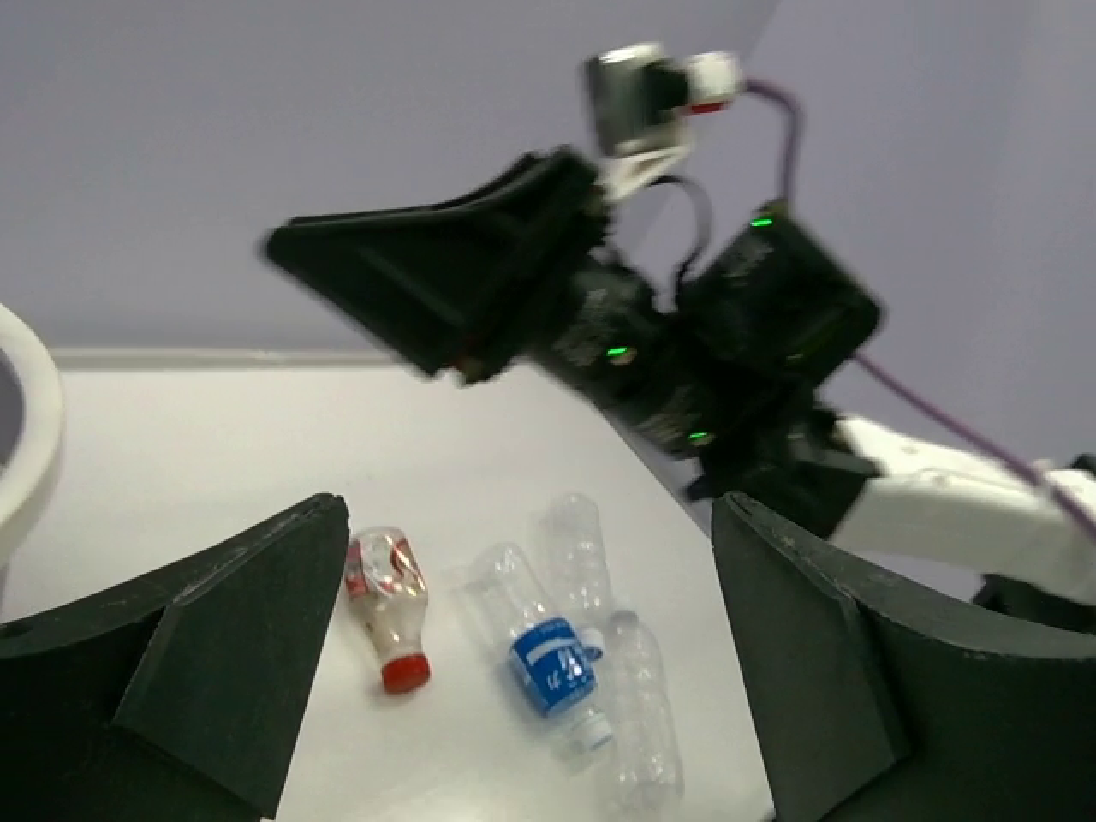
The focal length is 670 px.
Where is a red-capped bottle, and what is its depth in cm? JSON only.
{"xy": [389, 603], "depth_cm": 59.5}
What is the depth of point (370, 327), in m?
0.25
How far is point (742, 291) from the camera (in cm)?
27.8
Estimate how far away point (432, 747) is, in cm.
55.5
